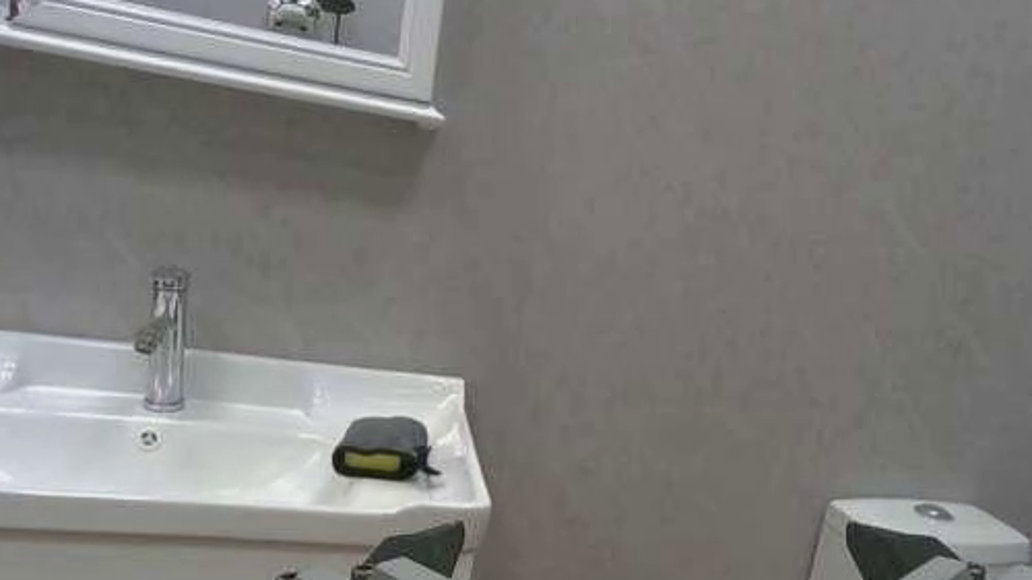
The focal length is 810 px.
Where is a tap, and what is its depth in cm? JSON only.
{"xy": [162, 337], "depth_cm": 103.3}
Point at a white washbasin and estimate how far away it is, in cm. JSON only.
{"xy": [71, 455], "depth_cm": 100.5}
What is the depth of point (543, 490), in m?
1.320
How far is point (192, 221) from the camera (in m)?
1.108
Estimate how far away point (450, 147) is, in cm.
117.7
